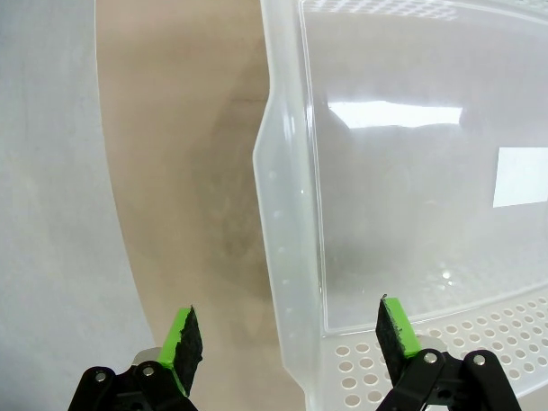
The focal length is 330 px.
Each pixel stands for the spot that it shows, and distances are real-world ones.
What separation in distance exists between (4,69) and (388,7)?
0.207 meters

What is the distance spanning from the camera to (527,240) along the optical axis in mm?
186

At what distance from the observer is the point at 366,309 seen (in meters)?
0.189

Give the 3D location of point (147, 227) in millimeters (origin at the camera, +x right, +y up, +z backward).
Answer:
(-65, -11, -158)

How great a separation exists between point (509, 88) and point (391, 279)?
136 mm

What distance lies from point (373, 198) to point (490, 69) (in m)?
0.102

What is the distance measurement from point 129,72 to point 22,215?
0.402 feet

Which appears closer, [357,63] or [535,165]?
[357,63]

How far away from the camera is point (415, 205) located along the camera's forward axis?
166 mm

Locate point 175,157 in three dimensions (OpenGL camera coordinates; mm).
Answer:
(-46, 22, -146)

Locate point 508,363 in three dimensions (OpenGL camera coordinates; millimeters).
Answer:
(147, -97, -148)

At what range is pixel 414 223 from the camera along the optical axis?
170mm

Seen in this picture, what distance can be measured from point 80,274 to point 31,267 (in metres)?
0.044

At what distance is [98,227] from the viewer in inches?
6.64

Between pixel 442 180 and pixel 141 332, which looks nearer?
pixel 442 180

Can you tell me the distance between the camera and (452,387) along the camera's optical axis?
0.268ft

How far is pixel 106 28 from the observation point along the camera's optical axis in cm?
12.0

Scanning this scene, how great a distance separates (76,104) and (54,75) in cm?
2.2

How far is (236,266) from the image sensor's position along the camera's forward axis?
170 mm

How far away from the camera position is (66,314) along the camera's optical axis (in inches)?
7.74

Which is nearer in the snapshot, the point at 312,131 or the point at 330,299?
the point at 312,131
